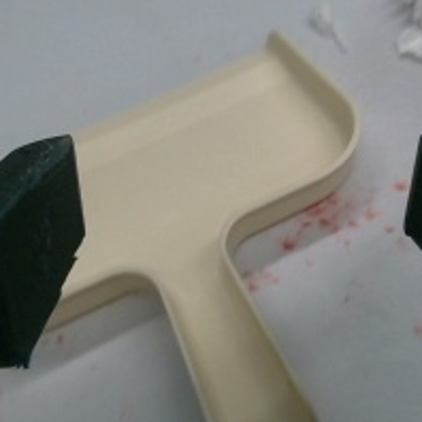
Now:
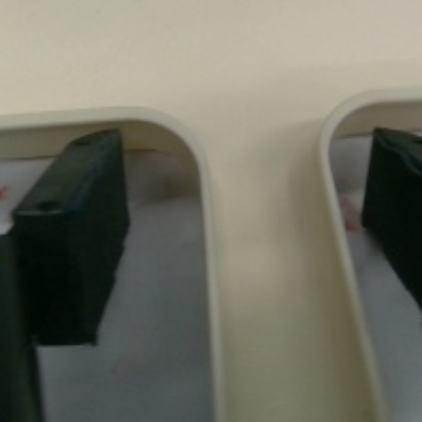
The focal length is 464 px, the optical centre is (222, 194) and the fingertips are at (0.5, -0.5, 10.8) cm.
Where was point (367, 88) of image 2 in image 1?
[244, 202]
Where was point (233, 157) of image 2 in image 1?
[177, 276]
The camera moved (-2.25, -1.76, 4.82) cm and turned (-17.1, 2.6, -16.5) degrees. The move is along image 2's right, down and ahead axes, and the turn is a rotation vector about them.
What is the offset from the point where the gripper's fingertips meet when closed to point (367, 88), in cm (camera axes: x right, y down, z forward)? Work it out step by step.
Match in image 1: (244, 202)
Lens distortion: small
Corrected for the turn = (244, 202) rotated by (17.1, -2.6, 16.5) degrees = (241, 65)
Disparity in x = 241 - 367 = -126 px
Pixels from centre = 241 - 222 = 19 px
Depth = (focal length · move right - pixels from centre · move ahead) / disparity = (464 · (-2.25) - 19 · 4.82) / (-126) = (-1044 - 91.58) / (-126) = -1135.58 / (-126) = 9.0 cm
Right of the camera = (x - centre x) · depth / focal length = (367 - 222) · 9.0 / 464 = 2.8 cm
Down from the camera = (y - centre y) · depth / focal length = (88 - 194) · 9.0 / 464 = -2.1 cm
Offset = (right, down, depth) - fingertips = (2.8, -2.1, 9.0) - (0.5, -0.5, 10.8) = (2.3, -1.6, -1.8) cm
If I closed now, would that point be between the fingertips? no
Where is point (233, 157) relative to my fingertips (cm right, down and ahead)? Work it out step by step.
Match in image 1: (177, 276)
Lens distortion: small
Corrected for the turn = (177, 276) rotated by (17.1, -2.6, 16.5) degrees = (154, 119)
Disparity in x = 154 - 233 = -79 px
Pixels from centre = 154 - 222 = -68 px
Depth = (focal length · move right - pixels from centre · move ahead) / disparity = (464 · (-2.25) - (-68) · 4.82) / (-79) = (-1044 - (-327.76)) / (-79) = -716.24 / (-79) = 9.1 cm
Right of the camera = (x - centre x) · depth / focal length = (233 - 222) · 9.1 / 464 = 0.2 cm
Down from the camera = (y - centre y) · depth / focal length = (157 - 194) · 9.1 / 464 = -0.7 cm
Offset = (right, down, depth) - fingertips = (0.2, -0.7, 9.1) - (0.5, -0.5, 10.8) = (-0.3, -0.2, -1.7) cm
If I closed now, would that point be between the fingertips? yes
